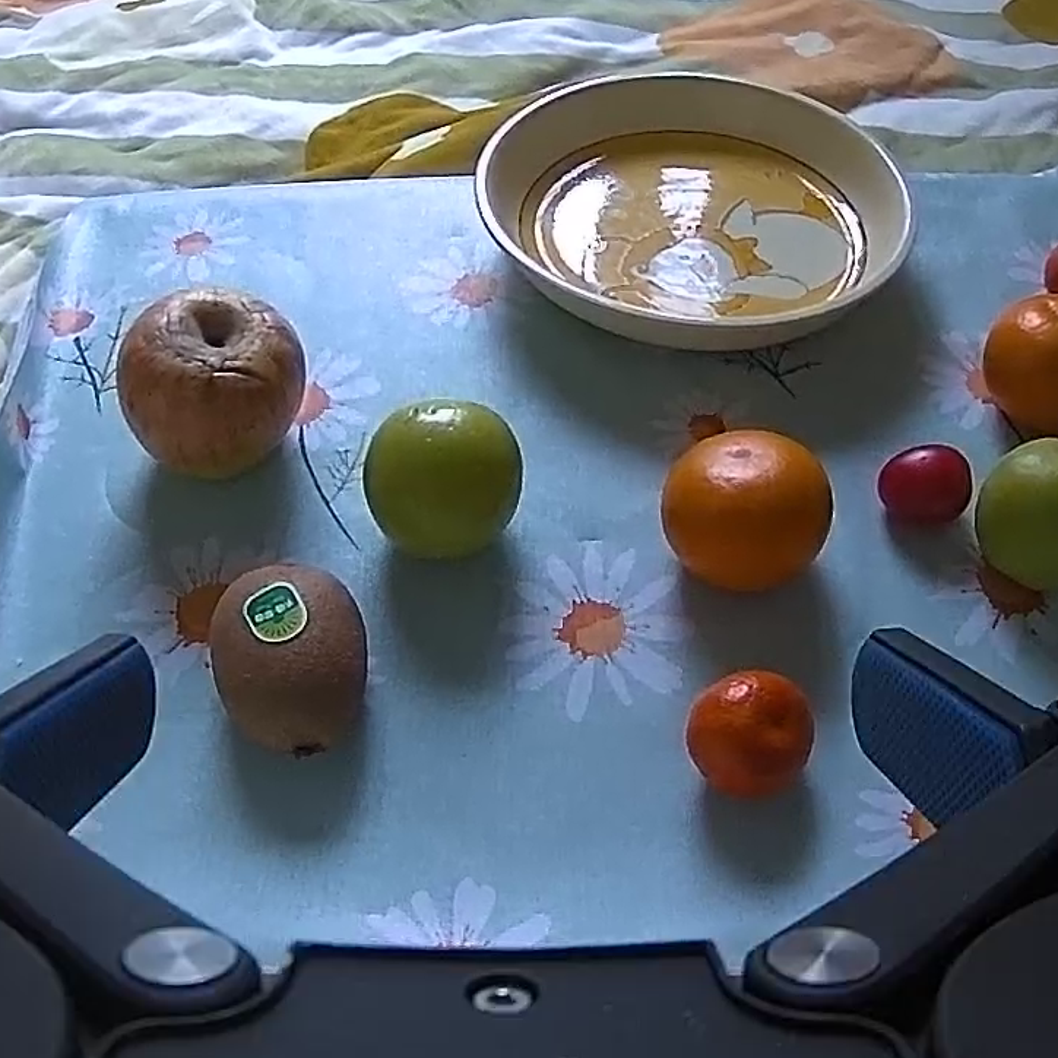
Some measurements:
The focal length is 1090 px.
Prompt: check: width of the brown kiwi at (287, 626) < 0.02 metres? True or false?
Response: False.

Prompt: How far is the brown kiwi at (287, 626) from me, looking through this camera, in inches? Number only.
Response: 12.8

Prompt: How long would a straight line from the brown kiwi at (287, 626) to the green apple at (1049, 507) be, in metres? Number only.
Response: 0.257

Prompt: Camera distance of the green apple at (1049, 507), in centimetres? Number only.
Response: 34.0

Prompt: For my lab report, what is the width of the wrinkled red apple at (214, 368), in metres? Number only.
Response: 0.069

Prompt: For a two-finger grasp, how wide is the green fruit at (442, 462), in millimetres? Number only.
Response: 53

